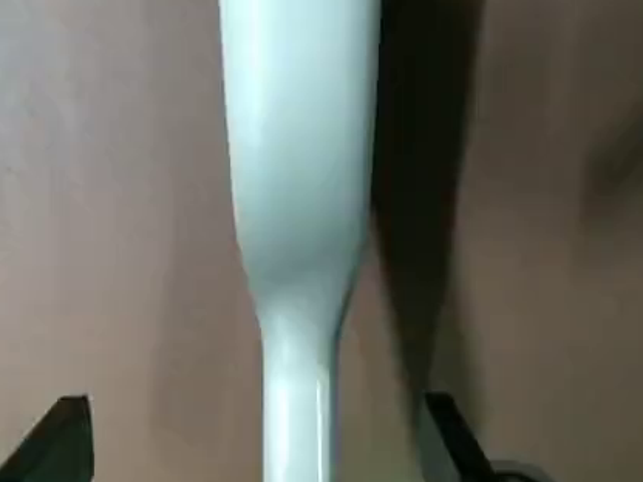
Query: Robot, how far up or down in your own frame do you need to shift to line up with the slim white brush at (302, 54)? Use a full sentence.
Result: The up/down offset of the slim white brush at (302, 54) from the tool axis, in the gripper frame, is 8.8 cm up.
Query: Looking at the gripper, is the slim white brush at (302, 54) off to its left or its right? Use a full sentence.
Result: In the photo, the slim white brush at (302, 54) is found to the right of the gripper.
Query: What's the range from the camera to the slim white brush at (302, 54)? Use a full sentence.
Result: The estimated depth of the slim white brush at (302, 54) from the camera is 14.1 cm.
